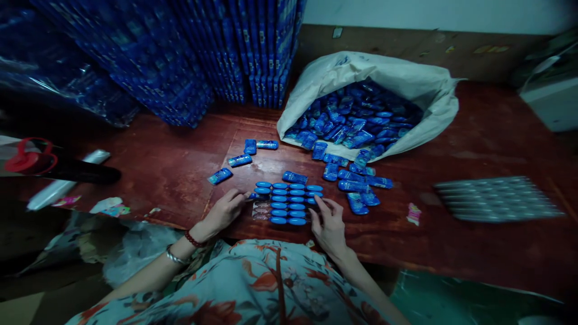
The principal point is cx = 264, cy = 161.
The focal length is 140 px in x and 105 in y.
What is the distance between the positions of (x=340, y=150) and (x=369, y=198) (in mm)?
190

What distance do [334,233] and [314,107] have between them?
0.45 m

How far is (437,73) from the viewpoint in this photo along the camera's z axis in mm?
311

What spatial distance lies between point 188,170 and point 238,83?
1.329ft

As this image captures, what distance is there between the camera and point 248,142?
46.1 centimetres

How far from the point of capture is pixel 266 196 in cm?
36.3

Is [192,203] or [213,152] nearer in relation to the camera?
[192,203]

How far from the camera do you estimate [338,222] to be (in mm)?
287

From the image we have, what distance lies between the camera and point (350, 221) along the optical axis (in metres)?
0.37

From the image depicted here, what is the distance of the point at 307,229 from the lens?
362 millimetres

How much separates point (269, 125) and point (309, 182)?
0.976 feet

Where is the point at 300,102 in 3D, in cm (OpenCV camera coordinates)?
(9.8, -21.3, 38.8)

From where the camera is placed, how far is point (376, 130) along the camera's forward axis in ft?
1.42

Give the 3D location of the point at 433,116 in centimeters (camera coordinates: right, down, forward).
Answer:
(40.4, -14.2, 34.1)

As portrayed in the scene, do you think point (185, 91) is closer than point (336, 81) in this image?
No

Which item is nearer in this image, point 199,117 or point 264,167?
point 264,167

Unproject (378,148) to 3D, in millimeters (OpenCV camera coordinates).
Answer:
(331, -50, 415)

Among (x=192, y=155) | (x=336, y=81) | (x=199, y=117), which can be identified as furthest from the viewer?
(x=199, y=117)

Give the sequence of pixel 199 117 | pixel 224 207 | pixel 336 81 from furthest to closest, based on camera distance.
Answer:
pixel 199 117 → pixel 336 81 → pixel 224 207

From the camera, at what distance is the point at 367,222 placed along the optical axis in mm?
367

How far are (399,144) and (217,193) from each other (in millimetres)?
524

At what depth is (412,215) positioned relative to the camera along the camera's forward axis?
1.219 ft

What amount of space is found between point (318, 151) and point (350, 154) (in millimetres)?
104
